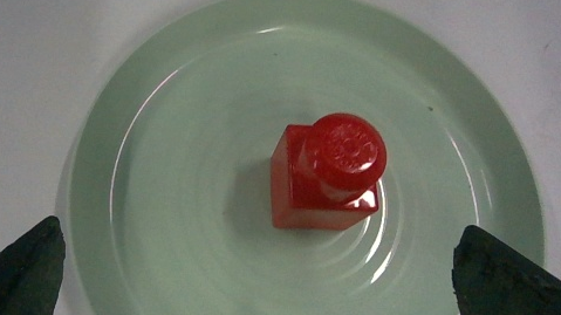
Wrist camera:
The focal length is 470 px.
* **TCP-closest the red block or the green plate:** red block
